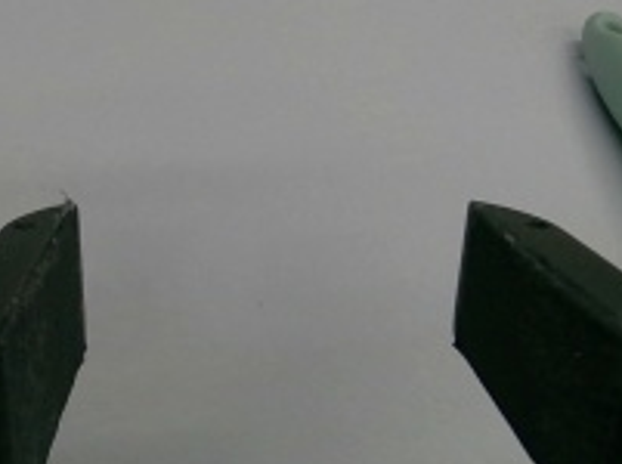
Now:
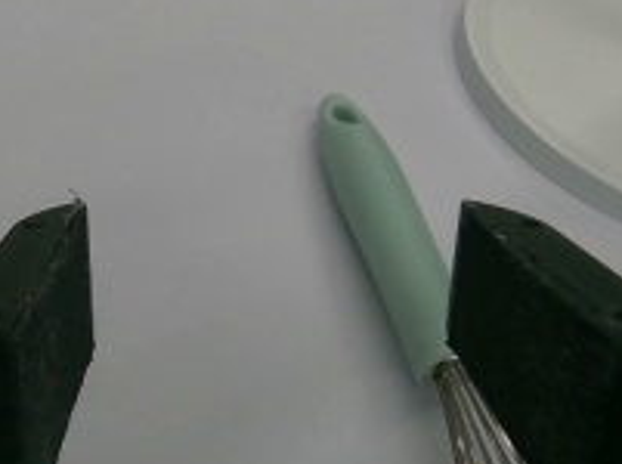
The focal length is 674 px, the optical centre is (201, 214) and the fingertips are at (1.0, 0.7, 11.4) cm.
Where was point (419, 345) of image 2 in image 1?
out of view
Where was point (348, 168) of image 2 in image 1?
out of view
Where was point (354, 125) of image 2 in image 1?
out of view
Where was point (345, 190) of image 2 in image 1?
[620, 97]
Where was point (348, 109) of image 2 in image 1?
[618, 24]
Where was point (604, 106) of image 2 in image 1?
out of view
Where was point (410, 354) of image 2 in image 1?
out of view
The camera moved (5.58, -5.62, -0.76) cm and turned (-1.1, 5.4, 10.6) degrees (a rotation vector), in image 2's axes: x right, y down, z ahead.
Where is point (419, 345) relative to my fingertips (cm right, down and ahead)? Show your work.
Same point in image 1: out of view, so can't triangulate
Estimated depth ≈ 18.8 cm
Right of the camera = (x - centre x) · depth / focal length = (419 - 201) · 18.8 / 674 = 6.1 cm
Down from the camera = (y - centre y) · depth / focal length = (345 - 214) · 18.8 / 674 = 3.7 cm
From the fingertips = (right, down, depth) - fingertips = (6.1, 3.7, 18.8) - (1.0, 0.7, 11.4) = (5.1, 3.0, 7.4) cm
Between the fingers? no
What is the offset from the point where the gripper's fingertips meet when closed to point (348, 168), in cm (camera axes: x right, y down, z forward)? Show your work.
Same point in image 1: out of view, so can't triangulate
Estimated depth ≈ 23.4 cm
Right of the camera = (x - centre x) · depth / focal length = (348 - 201) · 23.4 / 674 = 5.1 cm
Down from the camera = (y - centre y) · depth / focal length = (168 - 214) · 23.4 / 674 = -1.6 cm
From the fingertips = (right, down, depth) - fingertips = (5.1, -1.6, 23.4) - (1.0, 0.7, 11.4) = (4.1, -2.3, 12.0) cm
Between the fingers? no
